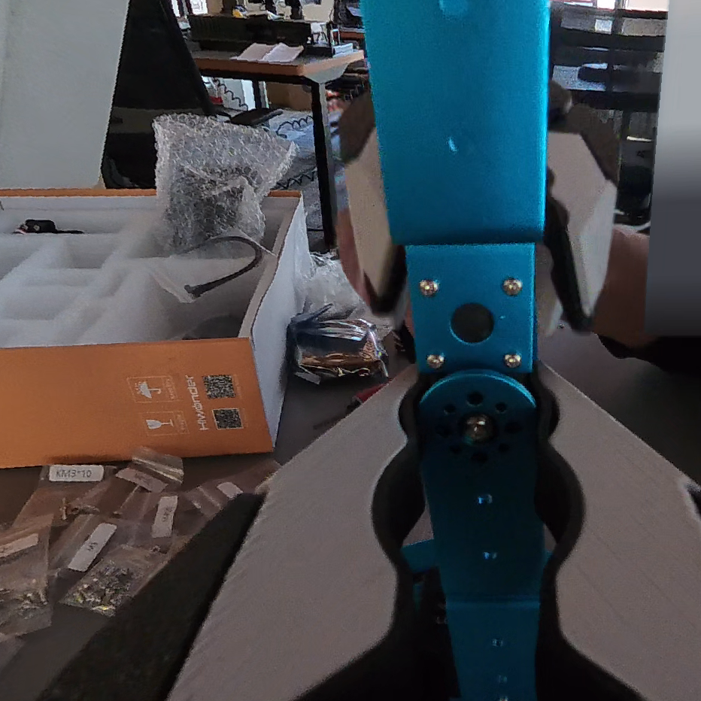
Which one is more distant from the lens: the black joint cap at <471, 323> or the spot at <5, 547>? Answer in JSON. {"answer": "spot at <5, 547>"}
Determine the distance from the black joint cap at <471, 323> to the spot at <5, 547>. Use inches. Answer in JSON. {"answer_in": 13.7}
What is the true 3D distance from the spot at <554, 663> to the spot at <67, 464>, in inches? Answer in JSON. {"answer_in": 16.6}
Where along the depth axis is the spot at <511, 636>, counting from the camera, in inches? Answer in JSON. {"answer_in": 5.7}
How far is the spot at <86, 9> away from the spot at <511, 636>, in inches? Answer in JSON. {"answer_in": 25.0}
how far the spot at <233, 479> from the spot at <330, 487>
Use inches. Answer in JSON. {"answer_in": 12.7}
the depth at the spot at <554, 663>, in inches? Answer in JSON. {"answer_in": 2.6}
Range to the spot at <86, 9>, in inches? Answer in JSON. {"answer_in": 24.2}
